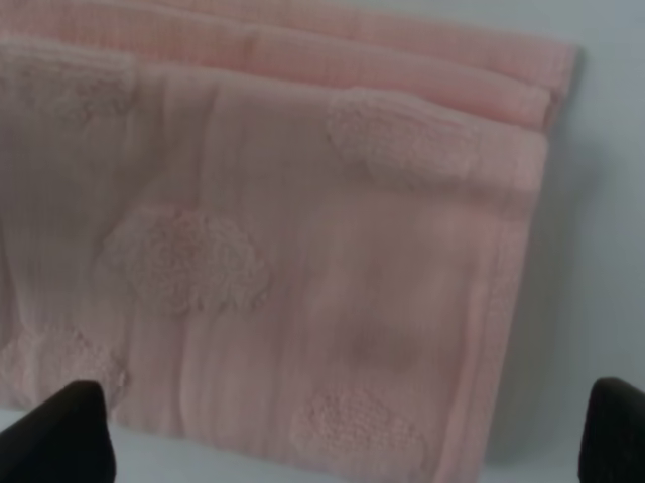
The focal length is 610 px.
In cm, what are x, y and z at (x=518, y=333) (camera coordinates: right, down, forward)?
(5.9, 2.6, 18.2)

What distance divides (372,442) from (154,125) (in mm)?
113

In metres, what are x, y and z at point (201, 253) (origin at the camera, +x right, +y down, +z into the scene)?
(-0.036, 0.002, 0.184)

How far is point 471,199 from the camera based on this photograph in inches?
6.44

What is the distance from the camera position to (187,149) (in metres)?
0.176

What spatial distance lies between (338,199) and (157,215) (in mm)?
54

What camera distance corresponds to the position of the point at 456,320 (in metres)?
0.173

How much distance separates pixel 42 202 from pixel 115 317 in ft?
0.135

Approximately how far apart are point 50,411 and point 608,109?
0.150 m

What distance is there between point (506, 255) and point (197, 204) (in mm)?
89

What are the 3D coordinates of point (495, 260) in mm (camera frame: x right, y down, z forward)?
(48, 4, 166)

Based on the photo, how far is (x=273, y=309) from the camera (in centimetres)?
18.5

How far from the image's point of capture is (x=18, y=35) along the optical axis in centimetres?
17.3

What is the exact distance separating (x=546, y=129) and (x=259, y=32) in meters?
0.082

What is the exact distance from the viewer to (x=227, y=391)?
0.193 metres

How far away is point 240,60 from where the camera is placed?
0.169m

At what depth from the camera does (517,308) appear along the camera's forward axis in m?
0.180

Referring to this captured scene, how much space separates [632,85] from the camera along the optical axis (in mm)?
161
